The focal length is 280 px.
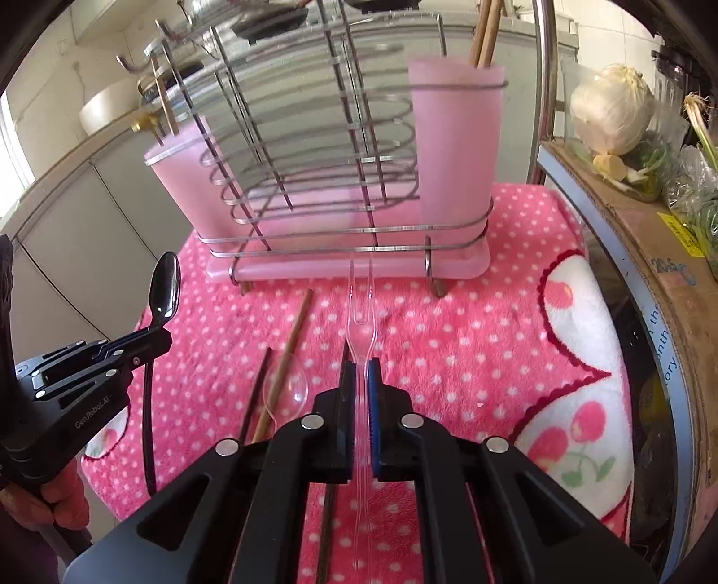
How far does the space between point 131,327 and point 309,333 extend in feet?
2.919

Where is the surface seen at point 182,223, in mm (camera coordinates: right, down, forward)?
(-761, -307, 980)

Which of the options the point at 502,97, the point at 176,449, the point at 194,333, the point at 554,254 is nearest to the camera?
the point at 502,97

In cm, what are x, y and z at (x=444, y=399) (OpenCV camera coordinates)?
(5.6, 6.9, 16.9)

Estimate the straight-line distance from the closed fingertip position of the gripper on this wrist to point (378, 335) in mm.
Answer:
83

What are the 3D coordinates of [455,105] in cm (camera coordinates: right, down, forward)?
(4.9, -9.8, 11.2)

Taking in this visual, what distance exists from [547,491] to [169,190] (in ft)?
0.964

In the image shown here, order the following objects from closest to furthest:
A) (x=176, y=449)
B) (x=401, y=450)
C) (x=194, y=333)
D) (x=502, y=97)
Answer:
(x=401, y=450), (x=502, y=97), (x=176, y=449), (x=194, y=333)

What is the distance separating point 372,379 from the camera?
0.105 m

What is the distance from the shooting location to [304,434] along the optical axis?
7.4 cm

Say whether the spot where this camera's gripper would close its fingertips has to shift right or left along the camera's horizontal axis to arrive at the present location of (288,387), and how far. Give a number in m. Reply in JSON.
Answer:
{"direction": "left", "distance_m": 0.056}

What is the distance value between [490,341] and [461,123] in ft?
0.489

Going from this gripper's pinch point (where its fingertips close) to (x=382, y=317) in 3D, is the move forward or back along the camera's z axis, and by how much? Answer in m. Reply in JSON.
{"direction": "forward", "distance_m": 0.091}

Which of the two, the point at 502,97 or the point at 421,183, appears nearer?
the point at 502,97

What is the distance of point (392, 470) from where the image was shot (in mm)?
66

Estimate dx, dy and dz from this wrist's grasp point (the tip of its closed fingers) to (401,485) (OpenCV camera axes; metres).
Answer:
(0.024, 0.081, 0.012)

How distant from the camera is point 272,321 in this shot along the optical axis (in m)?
0.241

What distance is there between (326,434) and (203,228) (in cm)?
22.8

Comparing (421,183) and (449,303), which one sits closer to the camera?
(421,183)

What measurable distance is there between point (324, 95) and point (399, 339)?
84.9 centimetres

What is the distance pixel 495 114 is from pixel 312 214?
0.574ft

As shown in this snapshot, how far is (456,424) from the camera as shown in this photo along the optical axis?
15.7cm

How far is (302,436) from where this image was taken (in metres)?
0.073

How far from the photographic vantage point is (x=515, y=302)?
0.203 meters

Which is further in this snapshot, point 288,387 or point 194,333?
point 194,333

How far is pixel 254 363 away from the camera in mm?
216

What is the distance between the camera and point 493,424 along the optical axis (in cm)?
15.0
